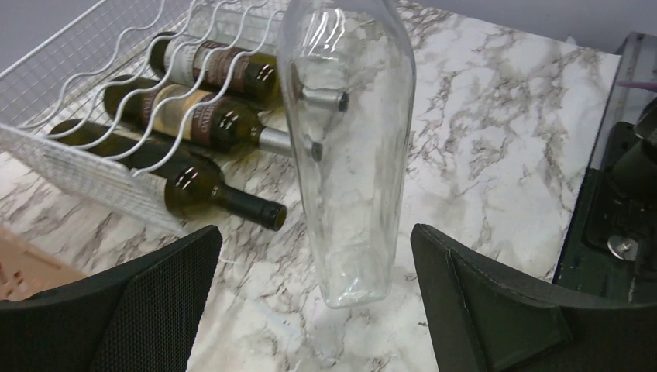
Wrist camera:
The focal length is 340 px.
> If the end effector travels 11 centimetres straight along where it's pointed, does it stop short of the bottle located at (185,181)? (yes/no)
yes
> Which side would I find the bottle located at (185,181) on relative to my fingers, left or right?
left
